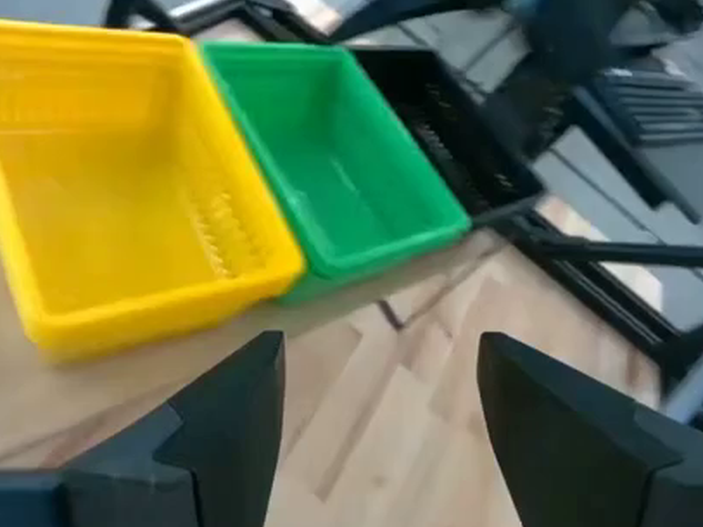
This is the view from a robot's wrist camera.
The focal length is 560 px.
**Question:** Where along the depth axis is the yellow basket at 104,184, counting from the camera (millimetres)?
**Answer:** roughly 310mm

**Question:** For alignment with the yellow basket at 104,184, is a rightward move of the end effector required?
**Answer:** no

